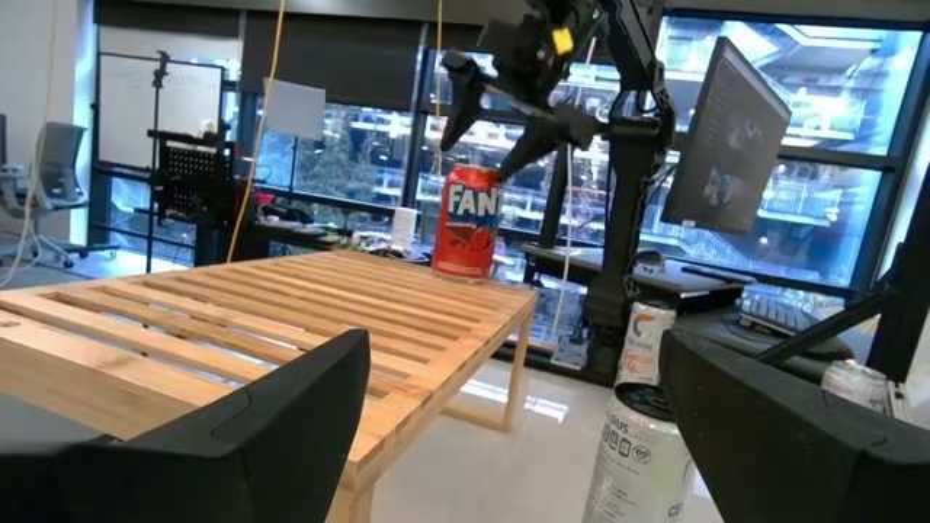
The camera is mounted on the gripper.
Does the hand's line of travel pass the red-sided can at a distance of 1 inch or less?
Nope.

